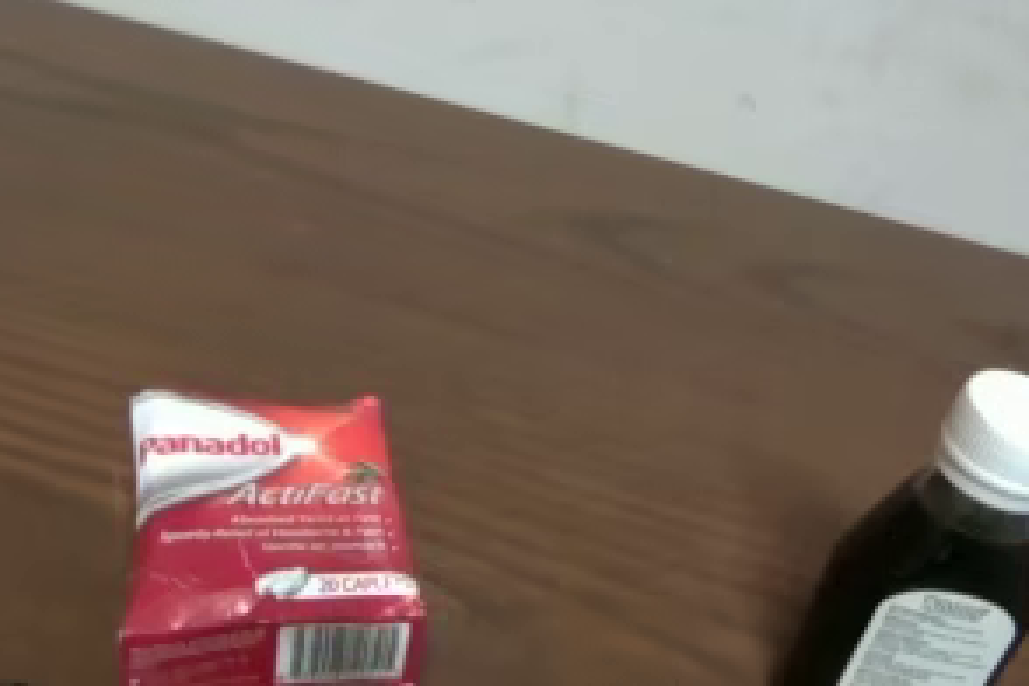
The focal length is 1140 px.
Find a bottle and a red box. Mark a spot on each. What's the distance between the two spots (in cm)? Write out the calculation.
Bottle: pixel (922, 610), depth ≈ 27.7 cm
Red box: pixel (274, 610), depth ≈ 26.5 cm
Difference in the image plane ≈ 15.5 cm
Depth difference = 27.7 - 26.5 = 1.2 cm
Total distance = √(difference in the image plane² + depth difference²) = √(15.5² + 1.2²) = 15.5 cm
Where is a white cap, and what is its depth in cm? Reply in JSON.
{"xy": [1016, 432], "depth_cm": 25.5}
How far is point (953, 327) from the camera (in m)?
0.525
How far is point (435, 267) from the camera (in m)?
0.474
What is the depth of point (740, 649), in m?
0.332
